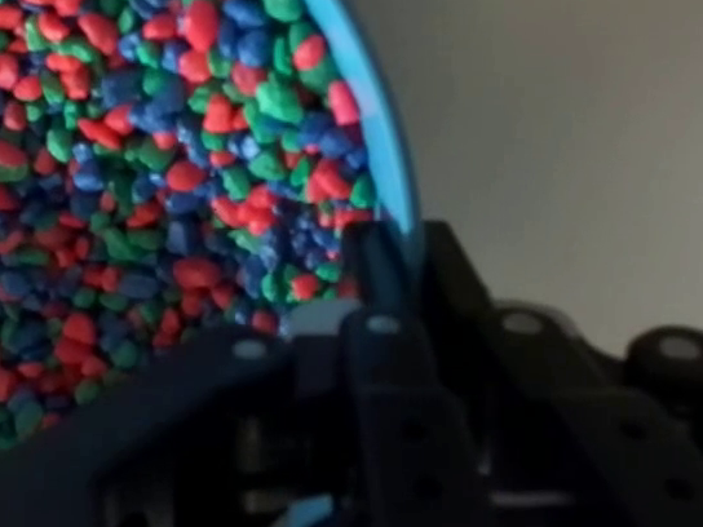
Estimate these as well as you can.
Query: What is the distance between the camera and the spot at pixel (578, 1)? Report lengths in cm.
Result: It's about 19.9 centimetres away.
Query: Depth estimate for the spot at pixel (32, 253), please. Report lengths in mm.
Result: Approximately 211 millimetres.
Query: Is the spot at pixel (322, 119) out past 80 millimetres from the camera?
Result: Yes
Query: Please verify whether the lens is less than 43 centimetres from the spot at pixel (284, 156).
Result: Yes
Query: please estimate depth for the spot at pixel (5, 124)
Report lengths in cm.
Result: The depth is 20.2 centimetres.
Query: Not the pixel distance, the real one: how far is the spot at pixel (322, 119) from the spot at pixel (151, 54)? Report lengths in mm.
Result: Straight line: 40 millimetres.
